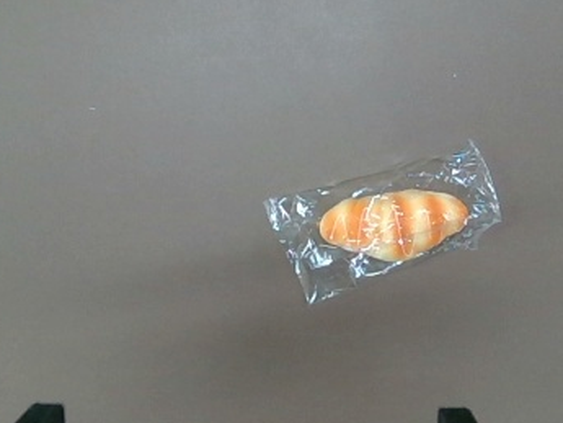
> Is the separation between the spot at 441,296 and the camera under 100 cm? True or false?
True
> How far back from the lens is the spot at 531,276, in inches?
23.1
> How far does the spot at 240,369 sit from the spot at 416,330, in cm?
17.1
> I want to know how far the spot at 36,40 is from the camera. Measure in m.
0.566
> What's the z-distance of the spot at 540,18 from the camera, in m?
0.550
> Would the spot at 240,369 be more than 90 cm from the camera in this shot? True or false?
False
